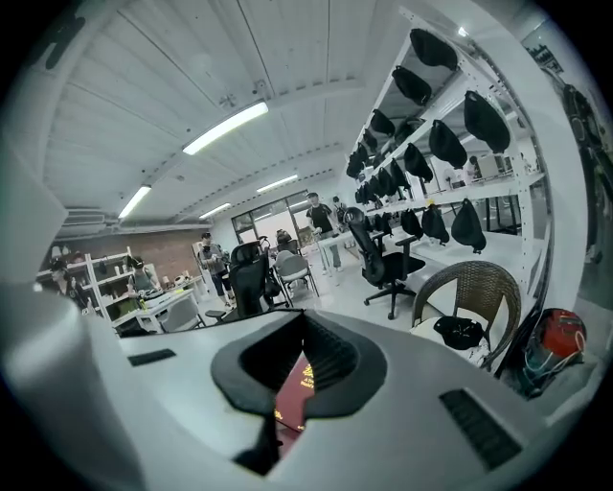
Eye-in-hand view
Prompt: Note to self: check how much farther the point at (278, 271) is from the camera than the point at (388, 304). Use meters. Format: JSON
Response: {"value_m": 0.66}

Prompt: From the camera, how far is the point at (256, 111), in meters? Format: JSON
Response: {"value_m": 1.26}

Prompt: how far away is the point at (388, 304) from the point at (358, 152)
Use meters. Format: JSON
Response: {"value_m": 1.76}

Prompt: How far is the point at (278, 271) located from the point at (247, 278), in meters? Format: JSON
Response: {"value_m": 0.95}

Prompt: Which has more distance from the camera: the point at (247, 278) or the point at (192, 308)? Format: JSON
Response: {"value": "point at (192, 308)"}

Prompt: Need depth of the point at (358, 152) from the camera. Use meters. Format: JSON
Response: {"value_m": 1.46}

